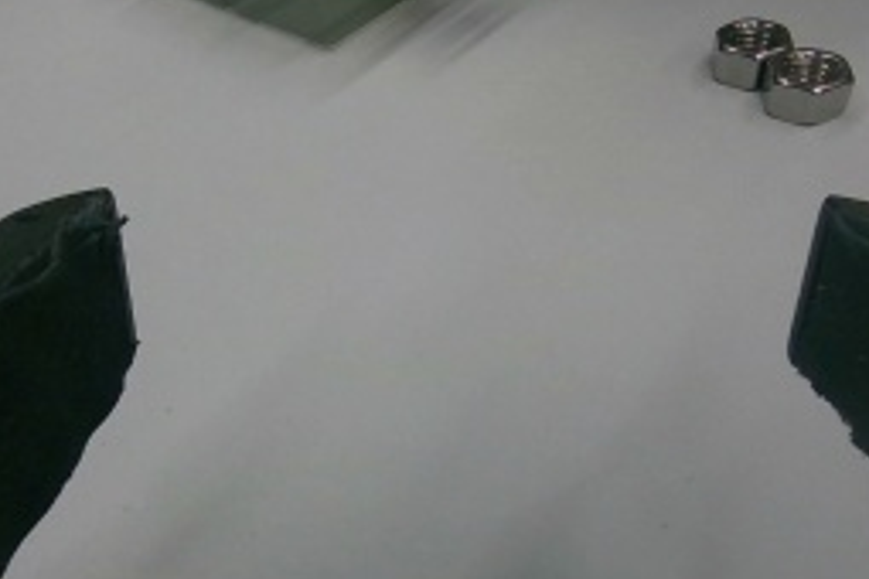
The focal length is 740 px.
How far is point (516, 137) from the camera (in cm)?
22.4
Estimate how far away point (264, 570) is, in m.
0.141
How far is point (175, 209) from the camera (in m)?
0.222
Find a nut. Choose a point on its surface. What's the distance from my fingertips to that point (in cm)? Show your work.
Where the fingertips would meet: pixel (474, 268), depth ≈ 11.2 cm
Nut: pixel (751, 42), depth ≈ 22.3 cm
Ahead = object depth − fingertip depth = 22.3 − 11.2 = 11.1 cm
Right of the fingertips ≈ 9.4 cm
Down from the fingertips ≈ -6.7 cm
Total distance = √(ahead² + right² + down²) = √(11.1² + 9.4² + (-6.7)²) = 16.0 cm
